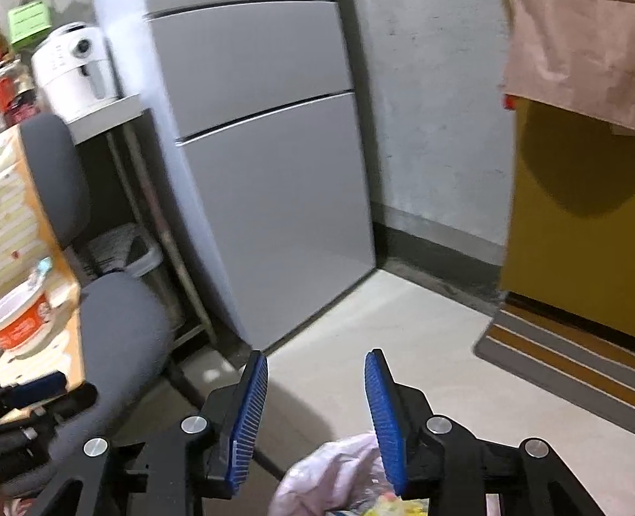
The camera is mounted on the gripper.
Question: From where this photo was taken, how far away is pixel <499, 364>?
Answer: ~732 millimetres.

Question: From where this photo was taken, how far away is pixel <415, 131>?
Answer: ~861 millimetres.

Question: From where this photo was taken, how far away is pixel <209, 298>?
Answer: ~952 millimetres.

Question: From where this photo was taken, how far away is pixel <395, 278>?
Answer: ~1105 millimetres.

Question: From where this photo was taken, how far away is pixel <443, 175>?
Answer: ~869 millimetres.

